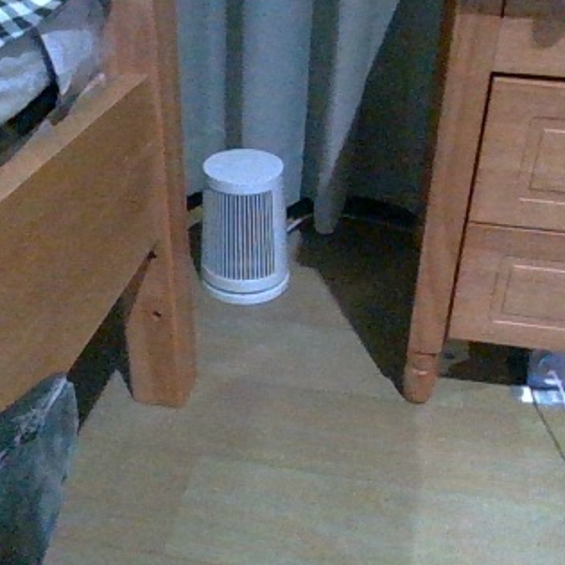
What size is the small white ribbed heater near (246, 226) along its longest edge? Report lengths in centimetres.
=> Maybe 21.2 centimetres.
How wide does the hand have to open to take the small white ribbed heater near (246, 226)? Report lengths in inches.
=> roughly 4.4 inches
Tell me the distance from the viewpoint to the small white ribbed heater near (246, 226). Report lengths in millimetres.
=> The camera is 941 millimetres from the small white ribbed heater near (246, 226).
